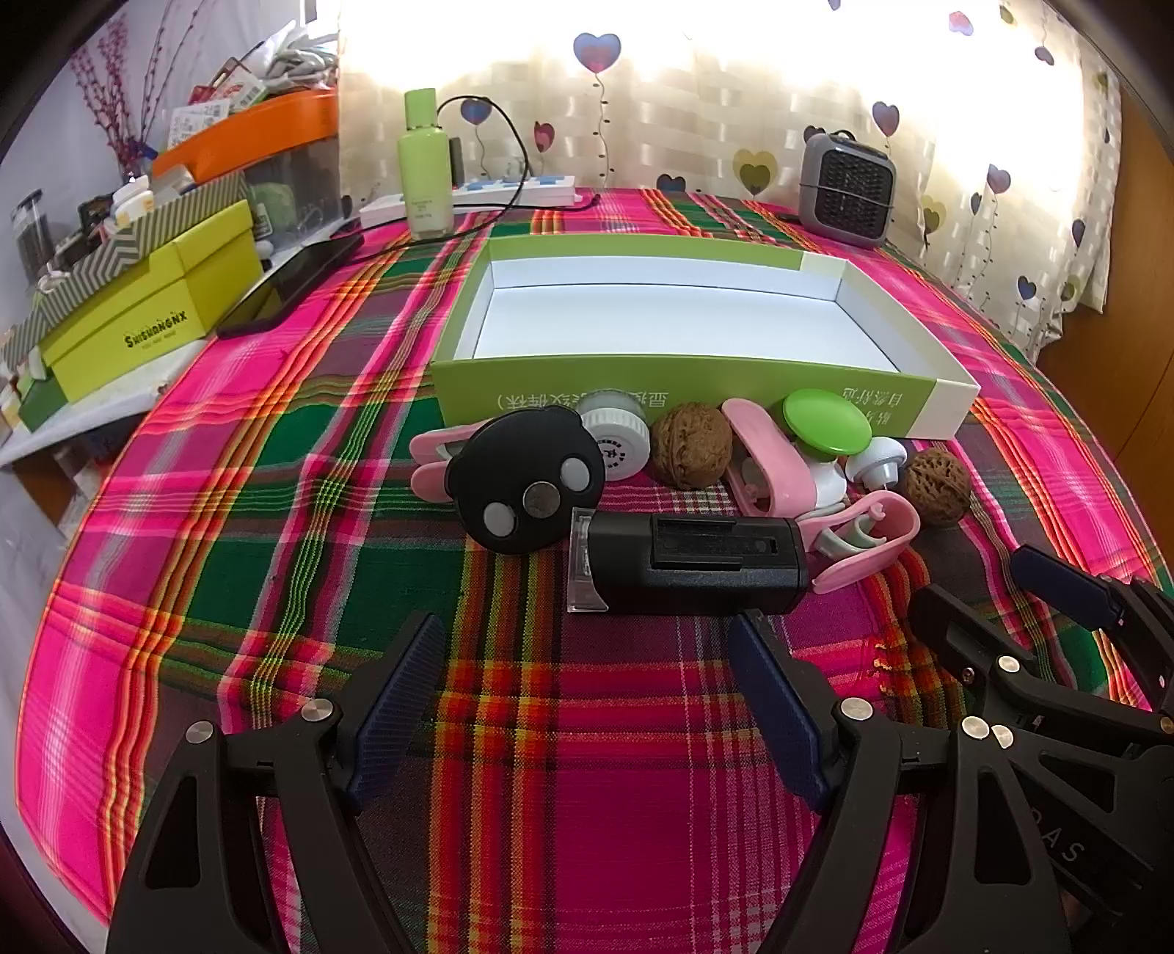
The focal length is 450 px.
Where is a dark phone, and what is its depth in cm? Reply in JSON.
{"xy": [294, 283], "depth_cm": 27.9}
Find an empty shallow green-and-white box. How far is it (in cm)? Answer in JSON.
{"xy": [698, 382], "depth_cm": 14.9}
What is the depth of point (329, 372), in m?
0.206
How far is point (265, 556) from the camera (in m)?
0.133
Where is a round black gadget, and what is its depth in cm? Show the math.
Position in the image: (525, 489)
Endpoints: (459, 515), (597, 442)
Span in the image = √((597 − 459)² + (515 − 442)²) = 156 px
Actual span ≈ 4.6 cm
Distance = focal length × actual span ÷ span in the image = 450 × 4.6 ÷ 156 = 13.3 cm
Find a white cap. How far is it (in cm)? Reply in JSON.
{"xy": [617, 441], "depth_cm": 14.1}
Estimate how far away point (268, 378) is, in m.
0.208
